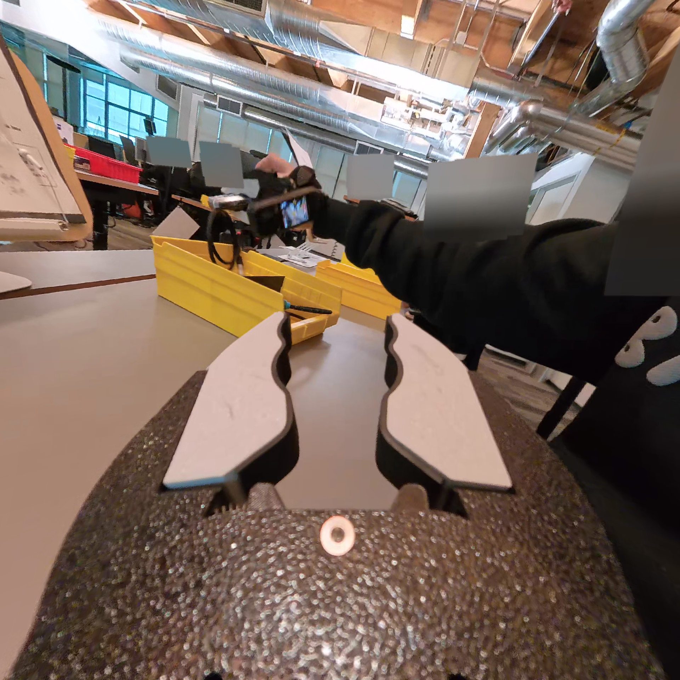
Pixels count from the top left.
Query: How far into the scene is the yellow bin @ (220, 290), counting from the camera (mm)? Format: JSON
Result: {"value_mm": 444}
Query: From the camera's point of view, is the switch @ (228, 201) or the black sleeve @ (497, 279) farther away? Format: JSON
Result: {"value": "switch"}
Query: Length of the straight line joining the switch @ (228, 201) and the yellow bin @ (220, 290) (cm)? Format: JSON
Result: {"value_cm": 14.3}
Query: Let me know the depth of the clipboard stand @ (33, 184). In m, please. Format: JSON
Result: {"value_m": 0.357}
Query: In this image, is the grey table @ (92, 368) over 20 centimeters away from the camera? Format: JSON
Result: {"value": true}
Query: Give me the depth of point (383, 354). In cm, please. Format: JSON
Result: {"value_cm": 60.6}
